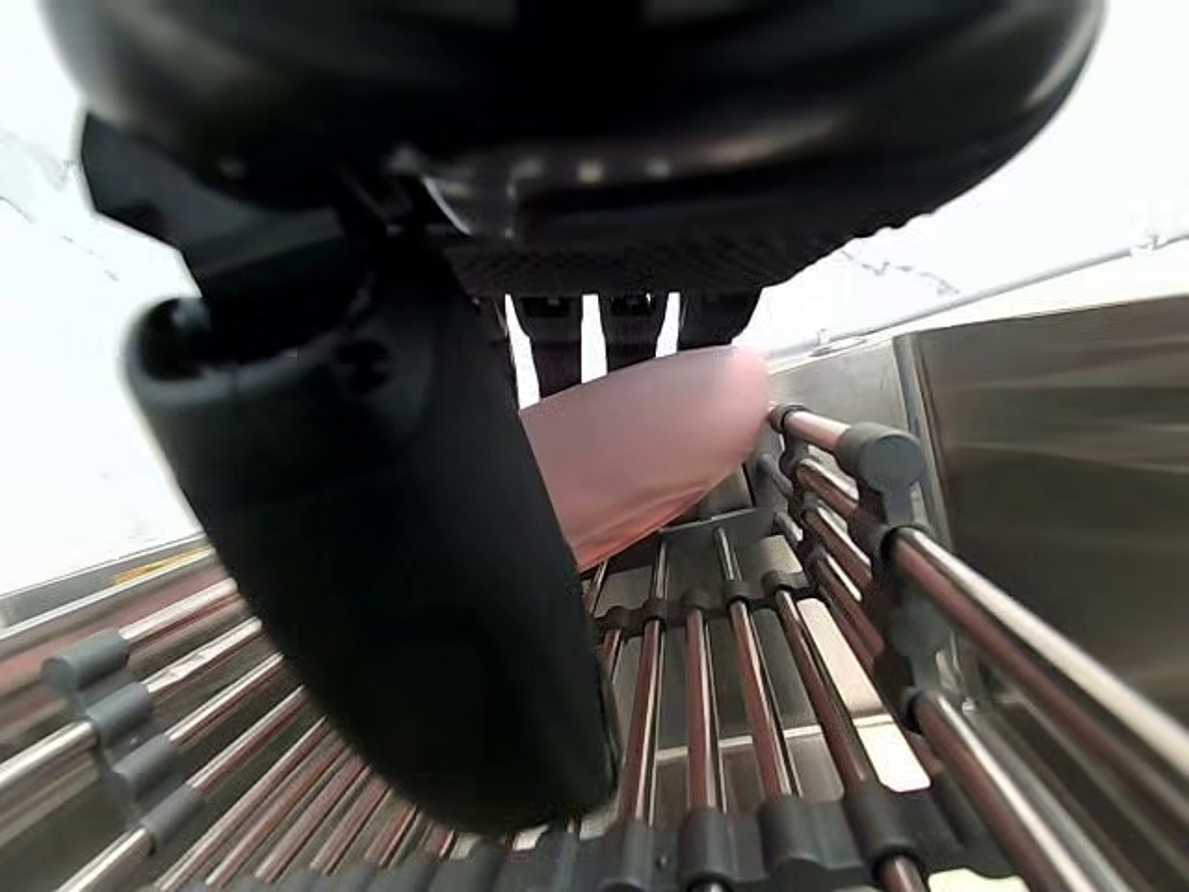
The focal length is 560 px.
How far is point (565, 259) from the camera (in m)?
0.067
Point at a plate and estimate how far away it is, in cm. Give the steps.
Pixel: (651, 448)
Edges: (634, 366), (687, 509)
Size in the image = √((687 - 634)² + (509 - 366)²) = 153 px
True size ≈ 3.5 cm
Depth = focal length × true size / size in the image = 560 × 3.5 / 153 = 12.8 cm
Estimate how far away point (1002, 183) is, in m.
0.383
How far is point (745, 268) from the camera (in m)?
0.071
